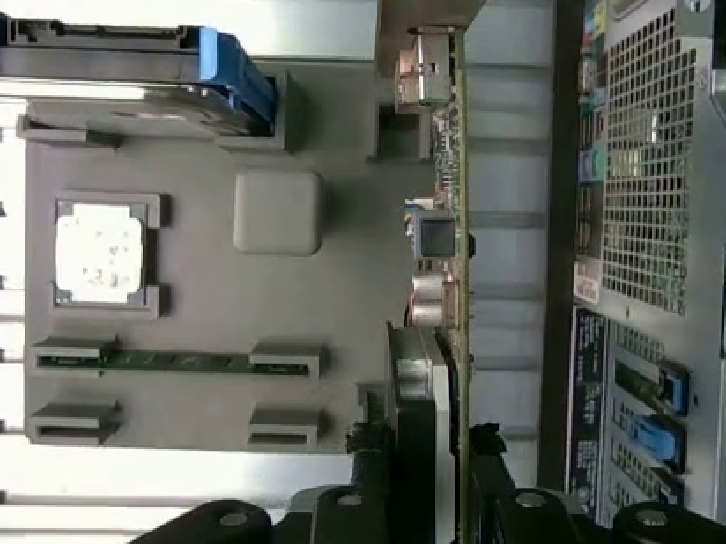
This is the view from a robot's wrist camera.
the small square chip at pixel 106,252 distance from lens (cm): 35.9
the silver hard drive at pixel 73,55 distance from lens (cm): 21.7
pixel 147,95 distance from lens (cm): 22.4
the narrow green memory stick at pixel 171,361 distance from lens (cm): 36.7
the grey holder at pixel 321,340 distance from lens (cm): 38.1
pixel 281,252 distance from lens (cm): 23.4
